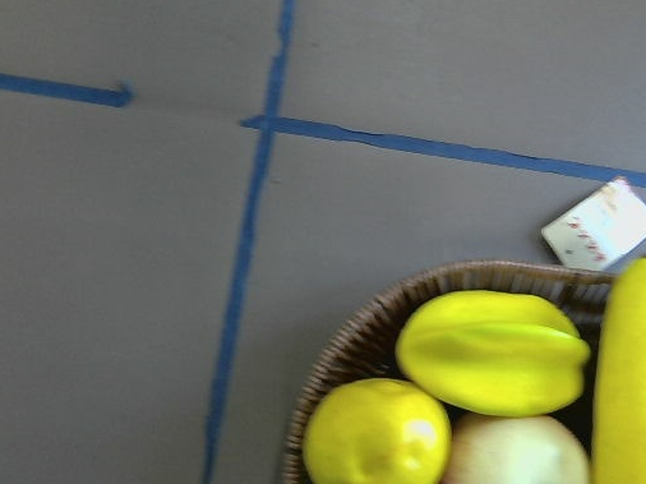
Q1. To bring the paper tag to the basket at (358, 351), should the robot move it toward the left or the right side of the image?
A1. left

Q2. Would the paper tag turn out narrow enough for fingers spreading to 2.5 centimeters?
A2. No

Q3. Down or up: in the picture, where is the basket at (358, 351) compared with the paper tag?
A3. down

